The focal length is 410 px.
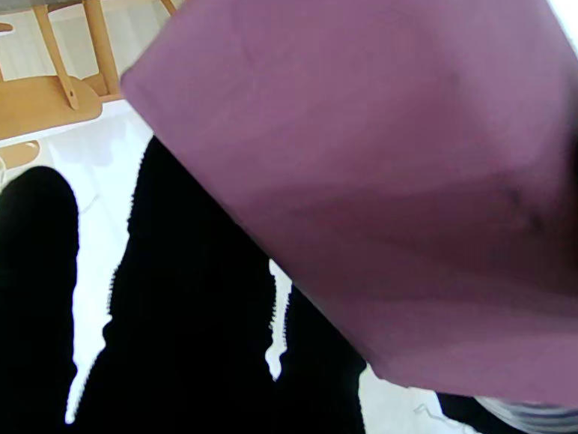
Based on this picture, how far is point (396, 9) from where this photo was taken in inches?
2.13

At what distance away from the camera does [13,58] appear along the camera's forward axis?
14.17 inches

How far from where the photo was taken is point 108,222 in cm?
38.8

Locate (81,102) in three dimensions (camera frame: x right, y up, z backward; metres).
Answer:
(-0.213, 0.118, -0.387)

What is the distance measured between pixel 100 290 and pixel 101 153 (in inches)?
5.47

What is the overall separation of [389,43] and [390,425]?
0.616 m

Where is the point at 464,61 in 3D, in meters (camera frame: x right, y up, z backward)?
(0.022, 0.020, -0.057)

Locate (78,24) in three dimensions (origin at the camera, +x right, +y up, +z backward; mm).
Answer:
(-224, 206, -397)

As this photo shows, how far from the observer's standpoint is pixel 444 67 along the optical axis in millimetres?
57

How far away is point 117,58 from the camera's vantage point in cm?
41.5

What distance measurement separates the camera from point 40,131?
0.362m

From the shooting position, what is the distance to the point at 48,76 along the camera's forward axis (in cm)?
37.5

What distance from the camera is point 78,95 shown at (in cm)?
38.6

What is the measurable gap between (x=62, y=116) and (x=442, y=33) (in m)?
0.410

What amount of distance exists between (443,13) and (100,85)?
42.3 cm

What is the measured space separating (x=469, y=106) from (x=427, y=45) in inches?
0.39

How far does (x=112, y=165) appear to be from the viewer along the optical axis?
397mm
